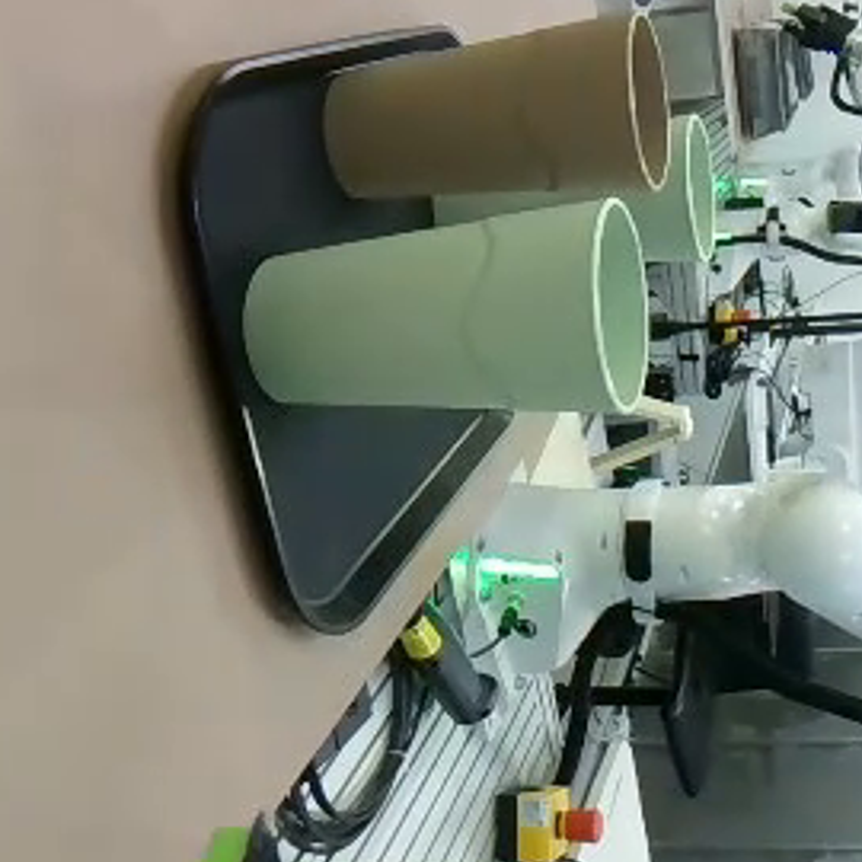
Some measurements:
camera to the cups distance pls
Options: 839 millimetres | 428 millimetres

428 millimetres

Grasp planning: width of the cups?
Options: 70 millimetres | 111 millimetres | 43 millimetres

70 millimetres

Guess how far the tray is from the lens.
Options: 170 millimetres | 520 millimetres | 97 millimetres | 297 millimetres

520 millimetres

